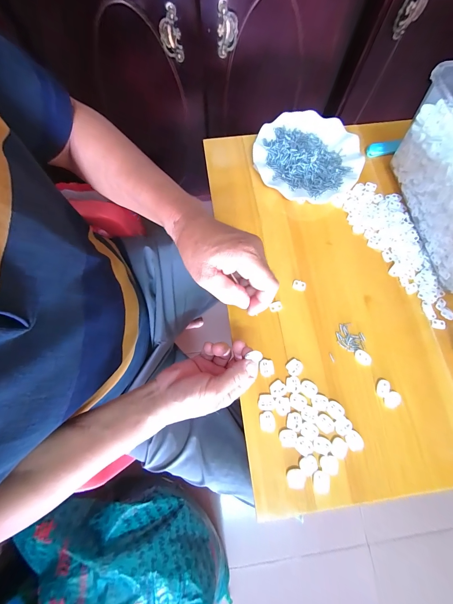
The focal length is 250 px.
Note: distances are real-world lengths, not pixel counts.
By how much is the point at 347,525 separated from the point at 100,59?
4.433ft

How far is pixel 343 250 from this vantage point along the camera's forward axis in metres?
0.404

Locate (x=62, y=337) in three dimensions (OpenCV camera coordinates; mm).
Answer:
(-164, 36, 248)

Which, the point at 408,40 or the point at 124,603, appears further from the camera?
the point at 408,40

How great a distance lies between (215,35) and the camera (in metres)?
0.505

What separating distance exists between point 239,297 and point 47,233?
194mm

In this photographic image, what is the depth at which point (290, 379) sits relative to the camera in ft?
1.129

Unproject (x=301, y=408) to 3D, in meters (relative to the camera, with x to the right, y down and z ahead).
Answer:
(0.101, 0.144, 0.334)

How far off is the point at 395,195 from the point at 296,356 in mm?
330

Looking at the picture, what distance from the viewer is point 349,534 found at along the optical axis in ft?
2.437

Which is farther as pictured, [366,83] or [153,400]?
[366,83]

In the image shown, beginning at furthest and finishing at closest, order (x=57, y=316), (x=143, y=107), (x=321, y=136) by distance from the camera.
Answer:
(x=143, y=107)
(x=321, y=136)
(x=57, y=316)

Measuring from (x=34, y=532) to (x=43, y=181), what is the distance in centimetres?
65.0

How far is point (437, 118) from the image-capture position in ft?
1.161

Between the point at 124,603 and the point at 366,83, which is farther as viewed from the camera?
the point at 366,83

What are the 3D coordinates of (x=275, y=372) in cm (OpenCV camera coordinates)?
(6.9, 9.8, 34.8)

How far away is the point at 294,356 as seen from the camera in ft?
1.170

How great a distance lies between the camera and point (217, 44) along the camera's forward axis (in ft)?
1.703

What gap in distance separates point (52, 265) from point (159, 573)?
597 mm

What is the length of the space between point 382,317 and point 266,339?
180 millimetres

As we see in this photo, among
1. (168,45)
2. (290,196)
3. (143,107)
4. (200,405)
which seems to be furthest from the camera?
(143,107)

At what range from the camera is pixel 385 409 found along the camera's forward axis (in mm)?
337

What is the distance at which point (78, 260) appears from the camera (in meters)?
0.277
